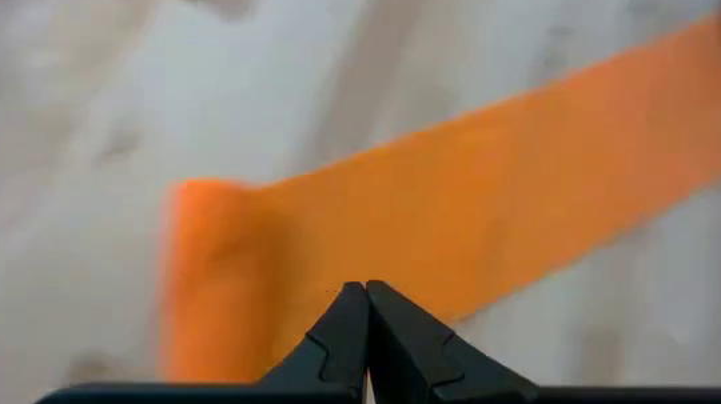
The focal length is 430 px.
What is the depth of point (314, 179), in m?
0.217
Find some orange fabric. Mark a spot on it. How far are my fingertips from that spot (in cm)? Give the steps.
Where the fingertips would meet: pixel (369, 302), depth ≈ 11.0 cm
Orange fabric: pixel (461, 210), depth ≈ 22.9 cm
Forward = object depth - fingertip depth = 22.9 - 11.0 = 11.9 cm
Right of the fingertips ≈ 6.0 cm
Down from the fingertips ≈ -2.8 cm
Straight-line distance = sqrt(forward^2 + right^2 + down^2) = sqrt(11.9^2 + 6.0^2 + (-2.8)^2) = 13.6 cm
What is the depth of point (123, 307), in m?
0.189
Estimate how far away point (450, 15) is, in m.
0.252
